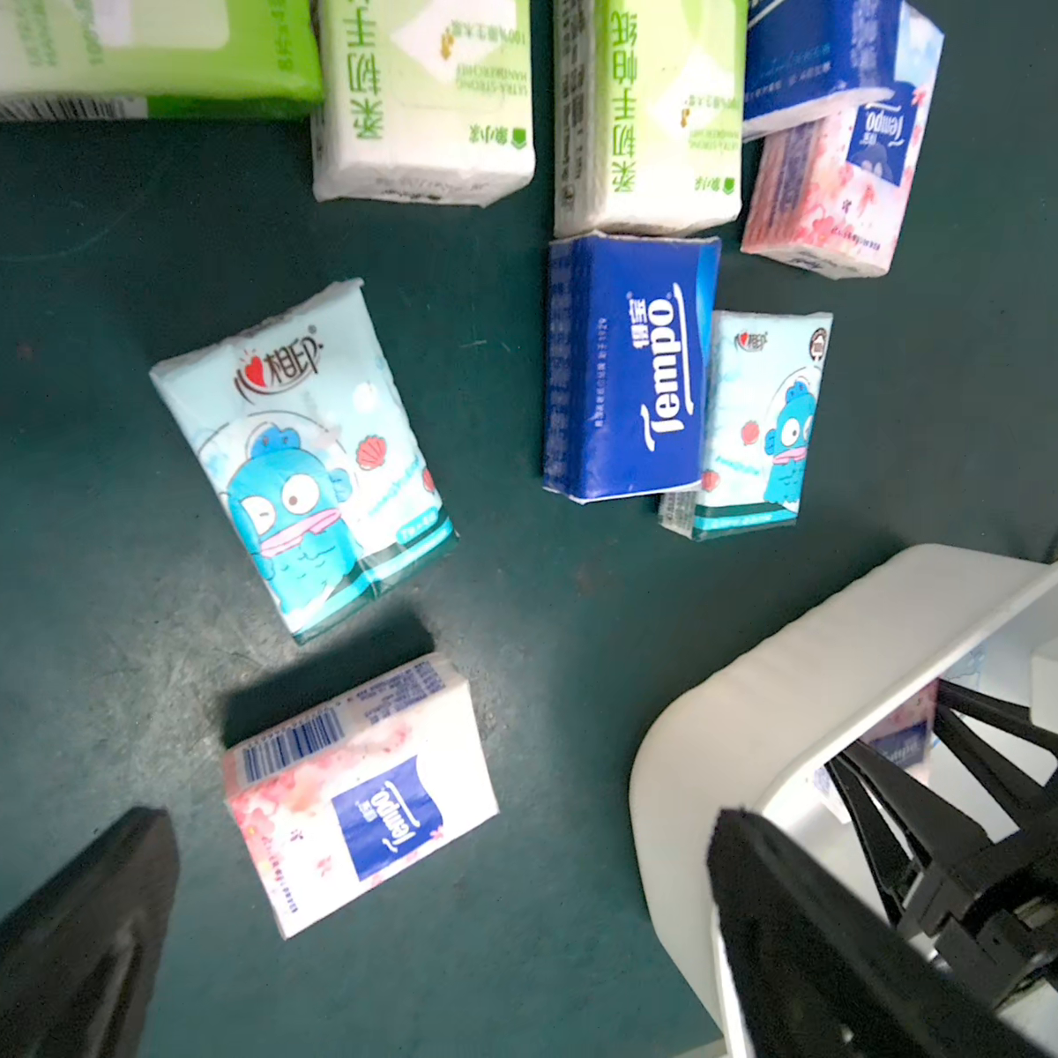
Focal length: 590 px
When the teal packet located at (286, 402) and the dark blue Tempo packet located at (627, 288) are compared by camera distance, the farther is the dark blue Tempo packet.
In the real world, the longest dimension of the teal packet located at (286, 402) is about 2.8 in.
The true width of the teal packet located at (286, 402) is 1.9 in.
The real width of the dark blue Tempo packet located at (627, 288) is roughly 1.9 in.
